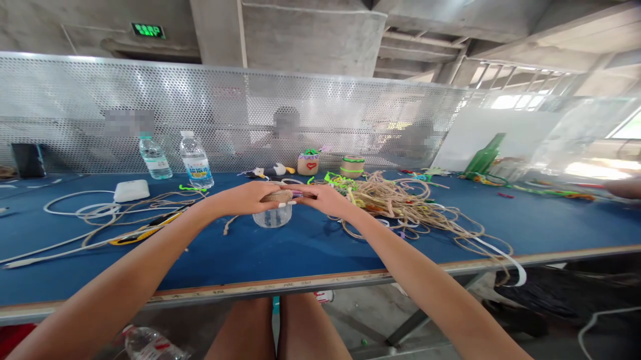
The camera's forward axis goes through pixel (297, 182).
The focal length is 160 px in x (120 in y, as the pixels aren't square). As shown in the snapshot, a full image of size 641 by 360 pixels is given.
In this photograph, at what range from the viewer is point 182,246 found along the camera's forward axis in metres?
0.207

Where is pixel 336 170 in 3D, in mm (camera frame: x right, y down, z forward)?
(210, -88, 866)

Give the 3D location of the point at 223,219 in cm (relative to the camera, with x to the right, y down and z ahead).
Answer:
(-17.5, 11.5, 37.6)

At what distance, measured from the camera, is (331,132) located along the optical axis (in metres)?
1.088

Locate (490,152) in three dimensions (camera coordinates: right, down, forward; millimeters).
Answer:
(859, -179, 704)

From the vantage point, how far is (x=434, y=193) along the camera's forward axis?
660mm

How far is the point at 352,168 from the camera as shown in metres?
0.685

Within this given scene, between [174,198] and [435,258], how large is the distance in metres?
0.648

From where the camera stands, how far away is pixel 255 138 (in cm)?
100.4

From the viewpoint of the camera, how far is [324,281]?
240 millimetres

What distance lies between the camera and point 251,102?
95.6 cm

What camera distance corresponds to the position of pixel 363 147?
1.118 meters

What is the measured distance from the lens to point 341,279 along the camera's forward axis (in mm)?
241

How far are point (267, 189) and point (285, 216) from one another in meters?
0.103
